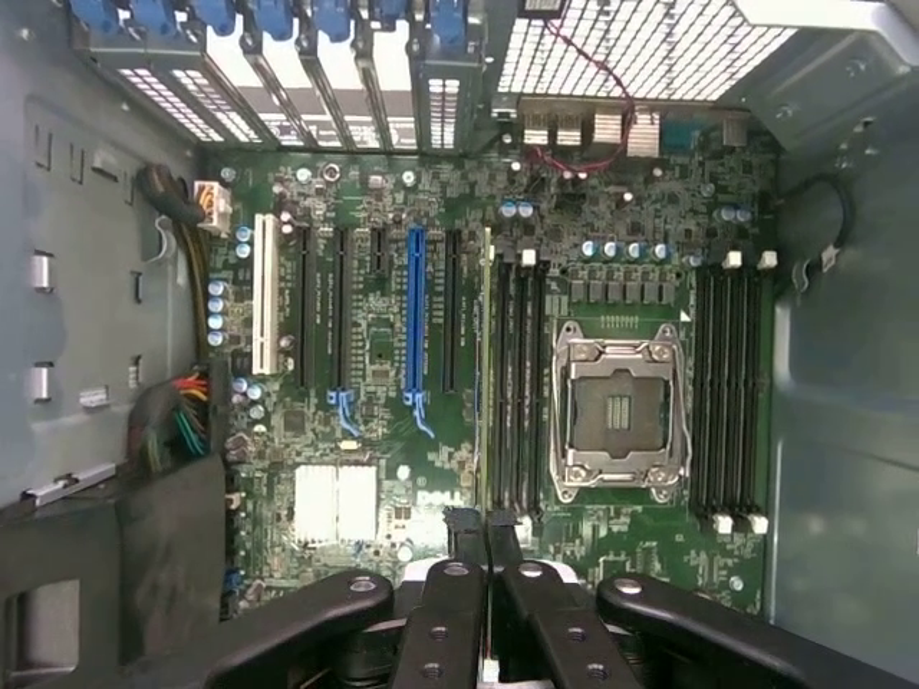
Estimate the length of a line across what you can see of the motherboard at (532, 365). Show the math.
Real size: about 30.7 cm
Opposite edges: (230, 363), (768, 367)
Size in pixels = sqrt((768 - 230)^2 + (367 - 363)^2) = 538 px
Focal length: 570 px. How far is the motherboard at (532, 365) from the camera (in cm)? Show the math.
Depth = focal length * real size / size in pixels = 570 * 30.7 / 538 = 32.5 cm
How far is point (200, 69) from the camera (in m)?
0.22
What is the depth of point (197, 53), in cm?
20.7
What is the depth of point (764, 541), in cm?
33.0
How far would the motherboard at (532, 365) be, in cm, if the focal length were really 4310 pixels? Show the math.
Depth = focal length * real size / size in pixels = 4310 * 30.7 / 538 = 245.9 cm
